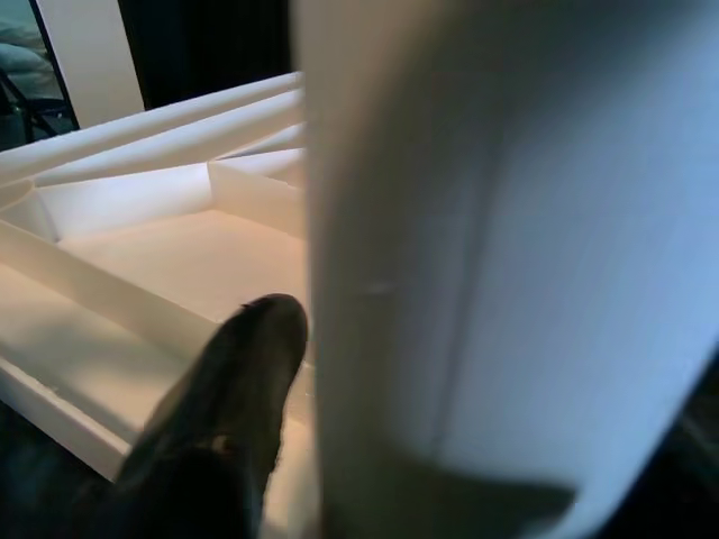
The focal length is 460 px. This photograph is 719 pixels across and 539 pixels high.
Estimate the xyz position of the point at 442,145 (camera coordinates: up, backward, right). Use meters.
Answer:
(0.018, -0.070, 0.013)

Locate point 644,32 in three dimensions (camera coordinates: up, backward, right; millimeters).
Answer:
(31, -61, 38)

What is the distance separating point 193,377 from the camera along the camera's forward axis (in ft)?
0.22

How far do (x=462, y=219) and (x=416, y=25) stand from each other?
0.106 ft

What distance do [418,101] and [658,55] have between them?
3.3 centimetres

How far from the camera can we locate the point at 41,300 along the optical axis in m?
0.19

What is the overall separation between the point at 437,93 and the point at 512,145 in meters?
0.01

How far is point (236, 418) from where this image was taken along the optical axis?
0.209ft

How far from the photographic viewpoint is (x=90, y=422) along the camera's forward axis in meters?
0.14

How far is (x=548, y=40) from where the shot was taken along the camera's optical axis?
6.2 centimetres

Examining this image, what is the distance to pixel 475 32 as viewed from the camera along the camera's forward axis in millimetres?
66

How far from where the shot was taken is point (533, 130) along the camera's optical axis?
6.6 centimetres

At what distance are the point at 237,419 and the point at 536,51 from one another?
0.218ft

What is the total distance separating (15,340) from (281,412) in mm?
153

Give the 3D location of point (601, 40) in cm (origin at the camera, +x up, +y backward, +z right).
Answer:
(3.0, -6.1, 3.3)

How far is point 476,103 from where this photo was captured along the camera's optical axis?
0.219 ft

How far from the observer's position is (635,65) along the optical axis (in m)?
0.06

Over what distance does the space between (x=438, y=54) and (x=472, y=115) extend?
0.01 meters
